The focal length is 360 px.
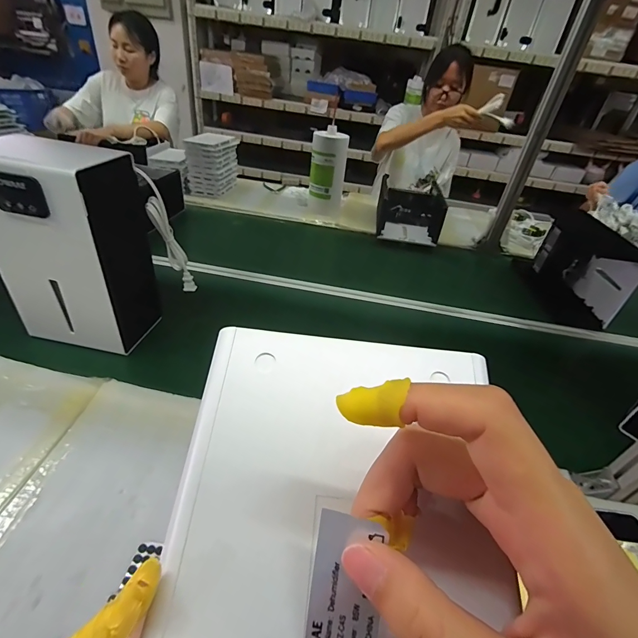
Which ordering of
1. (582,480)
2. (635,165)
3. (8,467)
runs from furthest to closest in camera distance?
(635,165) → (582,480) → (8,467)

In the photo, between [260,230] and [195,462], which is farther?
[260,230]

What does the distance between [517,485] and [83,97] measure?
2182 mm

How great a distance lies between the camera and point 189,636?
11.8 centimetres

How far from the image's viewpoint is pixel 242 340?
17.5cm

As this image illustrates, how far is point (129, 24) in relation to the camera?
156.5 centimetres

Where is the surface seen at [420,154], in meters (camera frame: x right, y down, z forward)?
(0.454, -0.737, 1.596)

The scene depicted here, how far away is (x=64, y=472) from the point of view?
510 millimetres

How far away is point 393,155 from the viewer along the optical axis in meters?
1.618

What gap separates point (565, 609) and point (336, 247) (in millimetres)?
1254

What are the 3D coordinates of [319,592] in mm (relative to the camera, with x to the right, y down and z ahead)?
(0, 91, 118)

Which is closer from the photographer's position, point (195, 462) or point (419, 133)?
point (195, 462)

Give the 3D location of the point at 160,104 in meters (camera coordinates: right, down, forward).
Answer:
(-0.727, -0.988, 1.654)

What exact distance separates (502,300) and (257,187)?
108.2 centimetres

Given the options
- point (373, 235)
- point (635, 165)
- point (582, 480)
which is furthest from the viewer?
point (635, 165)

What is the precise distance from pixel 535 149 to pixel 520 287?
0.428m

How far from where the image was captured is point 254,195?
4.840 feet

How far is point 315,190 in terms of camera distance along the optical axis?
4.315 ft

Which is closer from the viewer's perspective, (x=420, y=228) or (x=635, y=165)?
(x=420, y=228)

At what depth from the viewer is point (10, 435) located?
0.537 metres

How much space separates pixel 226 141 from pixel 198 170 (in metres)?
0.152

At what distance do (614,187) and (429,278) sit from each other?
41.16 inches

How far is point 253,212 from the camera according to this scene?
1.350 m
